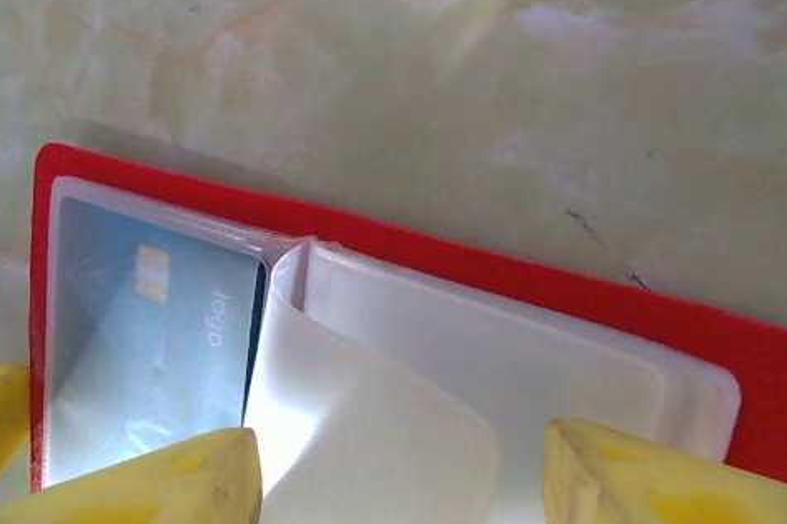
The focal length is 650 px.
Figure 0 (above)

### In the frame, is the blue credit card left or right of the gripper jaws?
left

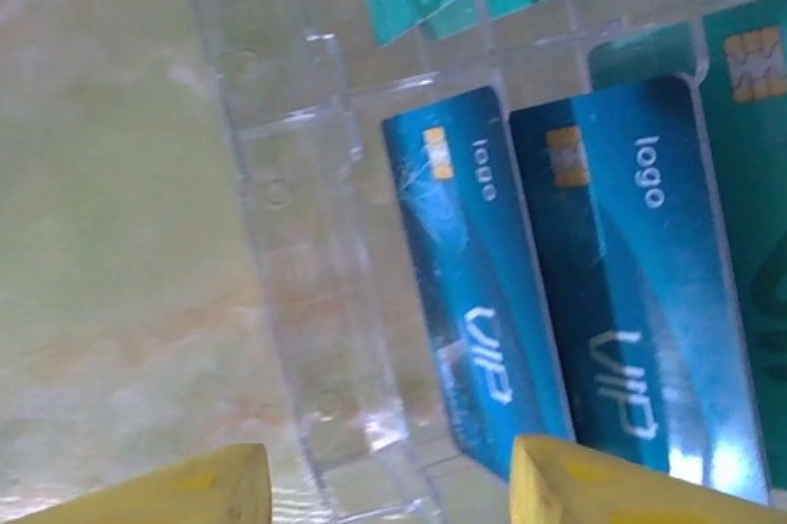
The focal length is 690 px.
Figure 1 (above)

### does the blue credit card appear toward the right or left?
right

